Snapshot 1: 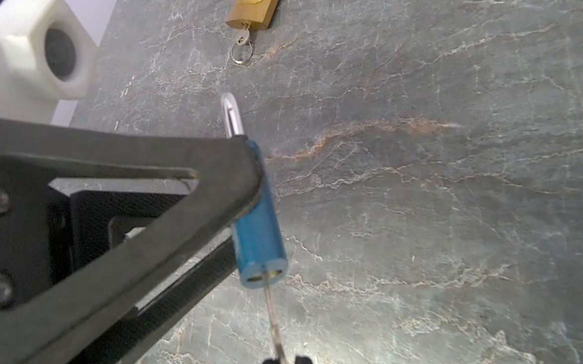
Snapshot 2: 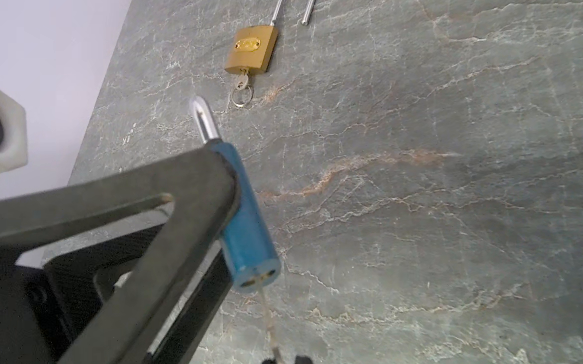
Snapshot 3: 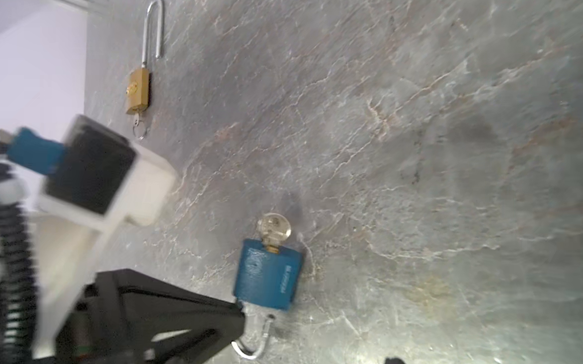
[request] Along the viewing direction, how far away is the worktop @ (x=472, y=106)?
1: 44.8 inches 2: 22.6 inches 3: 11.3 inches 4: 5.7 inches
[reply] 4
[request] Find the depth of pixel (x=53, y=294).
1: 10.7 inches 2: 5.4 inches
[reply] 2
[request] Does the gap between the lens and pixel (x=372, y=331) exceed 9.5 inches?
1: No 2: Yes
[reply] 1
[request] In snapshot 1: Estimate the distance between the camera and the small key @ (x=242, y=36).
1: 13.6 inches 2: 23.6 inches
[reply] 1
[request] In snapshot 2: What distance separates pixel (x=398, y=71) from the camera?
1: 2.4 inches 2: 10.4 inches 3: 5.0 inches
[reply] 2
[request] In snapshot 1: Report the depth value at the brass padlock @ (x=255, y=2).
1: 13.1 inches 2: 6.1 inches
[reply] 1
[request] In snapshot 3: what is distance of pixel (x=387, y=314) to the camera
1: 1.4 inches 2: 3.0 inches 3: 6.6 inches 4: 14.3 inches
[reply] 3
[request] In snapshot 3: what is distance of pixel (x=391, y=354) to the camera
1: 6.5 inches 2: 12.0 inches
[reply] 1
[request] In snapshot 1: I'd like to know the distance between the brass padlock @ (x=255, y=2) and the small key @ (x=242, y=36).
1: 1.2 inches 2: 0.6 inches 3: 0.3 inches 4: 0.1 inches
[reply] 1
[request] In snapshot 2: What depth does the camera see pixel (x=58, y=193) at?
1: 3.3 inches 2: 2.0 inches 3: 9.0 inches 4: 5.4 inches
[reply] 1
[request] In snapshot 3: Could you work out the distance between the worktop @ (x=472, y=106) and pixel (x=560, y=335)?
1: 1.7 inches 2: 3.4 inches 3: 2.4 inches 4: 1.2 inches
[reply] 2
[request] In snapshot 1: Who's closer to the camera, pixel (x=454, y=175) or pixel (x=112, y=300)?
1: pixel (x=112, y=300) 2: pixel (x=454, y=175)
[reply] 1
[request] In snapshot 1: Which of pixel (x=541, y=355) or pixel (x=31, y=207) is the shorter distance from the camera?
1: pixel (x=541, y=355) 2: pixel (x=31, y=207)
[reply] 2
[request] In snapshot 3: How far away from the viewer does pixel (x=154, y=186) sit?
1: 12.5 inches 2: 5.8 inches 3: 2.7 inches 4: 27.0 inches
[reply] 2
